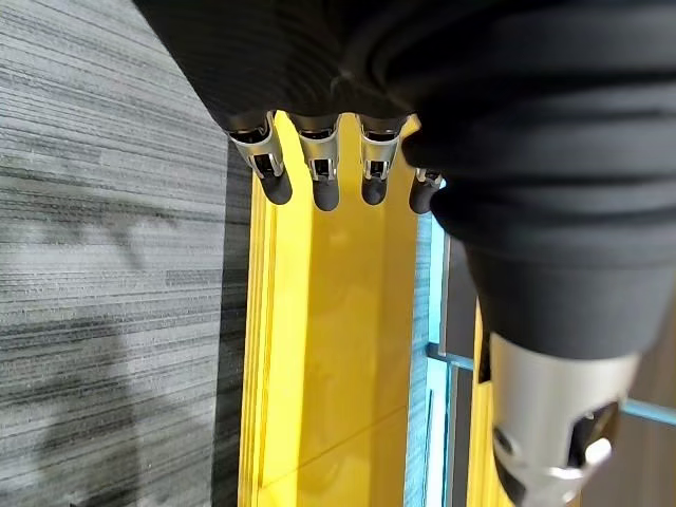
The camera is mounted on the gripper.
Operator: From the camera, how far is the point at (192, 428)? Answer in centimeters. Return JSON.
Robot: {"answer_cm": 60.8}
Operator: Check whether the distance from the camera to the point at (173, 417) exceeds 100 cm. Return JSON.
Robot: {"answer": false}
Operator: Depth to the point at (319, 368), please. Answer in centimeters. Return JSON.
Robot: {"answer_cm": 58.3}
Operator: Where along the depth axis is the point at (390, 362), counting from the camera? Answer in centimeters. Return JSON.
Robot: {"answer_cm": 74.9}
